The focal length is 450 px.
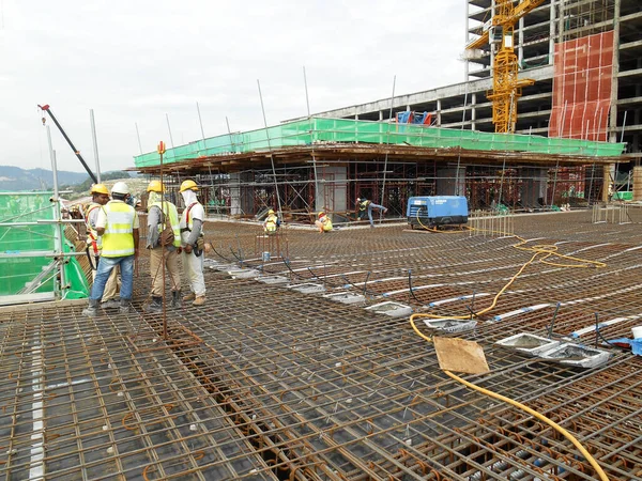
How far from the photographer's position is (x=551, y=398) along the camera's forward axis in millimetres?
3211

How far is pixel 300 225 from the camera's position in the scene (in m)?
19.2

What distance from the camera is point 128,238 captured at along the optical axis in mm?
5500

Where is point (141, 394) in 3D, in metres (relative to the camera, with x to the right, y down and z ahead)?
(-1.37, 1.18, 3.40)

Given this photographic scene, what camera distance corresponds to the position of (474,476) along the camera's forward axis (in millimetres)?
2352

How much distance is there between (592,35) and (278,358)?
4987 cm

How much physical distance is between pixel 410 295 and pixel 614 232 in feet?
37.2

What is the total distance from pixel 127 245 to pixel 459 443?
4.43 metres

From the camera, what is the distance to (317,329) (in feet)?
16.1

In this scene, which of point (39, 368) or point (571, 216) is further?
point (571, 216)

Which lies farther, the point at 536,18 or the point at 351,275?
the point at 536,18

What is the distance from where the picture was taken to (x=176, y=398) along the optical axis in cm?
331

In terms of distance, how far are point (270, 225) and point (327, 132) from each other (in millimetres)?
6228

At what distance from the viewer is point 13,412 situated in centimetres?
313

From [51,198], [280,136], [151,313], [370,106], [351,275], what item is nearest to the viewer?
[151,313]

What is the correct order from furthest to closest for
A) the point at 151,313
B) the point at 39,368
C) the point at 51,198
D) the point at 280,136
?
the point at 280,136
the point at 51,198
the point at 151,313
the point at 39,368

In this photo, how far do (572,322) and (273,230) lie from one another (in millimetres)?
8895

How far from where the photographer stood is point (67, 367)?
13.0ft

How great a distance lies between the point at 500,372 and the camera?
3.66 meters

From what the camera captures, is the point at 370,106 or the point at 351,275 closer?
the point at 351,275

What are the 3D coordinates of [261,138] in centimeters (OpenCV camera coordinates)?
(-261, -449, 1961)

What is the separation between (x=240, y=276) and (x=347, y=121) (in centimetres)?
1168

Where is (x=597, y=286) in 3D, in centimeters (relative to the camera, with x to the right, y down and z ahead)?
(418, 70, 674)
